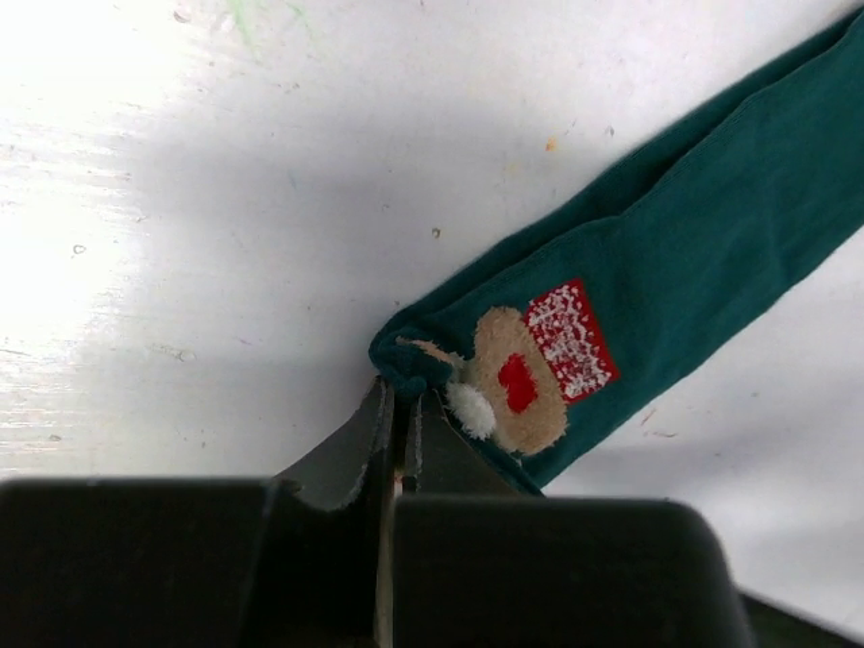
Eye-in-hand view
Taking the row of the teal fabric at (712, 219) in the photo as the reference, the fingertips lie below it.
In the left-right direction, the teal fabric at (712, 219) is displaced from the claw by 102 mm right.
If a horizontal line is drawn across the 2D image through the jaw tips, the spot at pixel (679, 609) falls below it.
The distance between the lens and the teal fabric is 180 mm.
